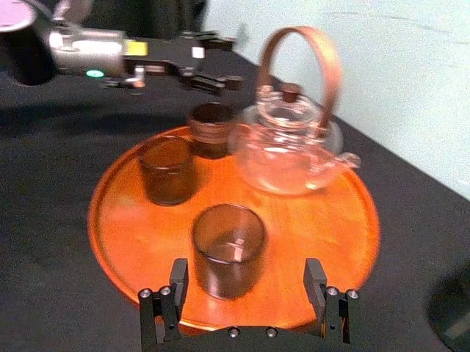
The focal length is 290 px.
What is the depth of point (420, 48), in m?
0.401
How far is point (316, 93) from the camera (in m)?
0.605
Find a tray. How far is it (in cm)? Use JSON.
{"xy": [328, 225], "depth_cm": 33.6}
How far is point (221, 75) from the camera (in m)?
0.696
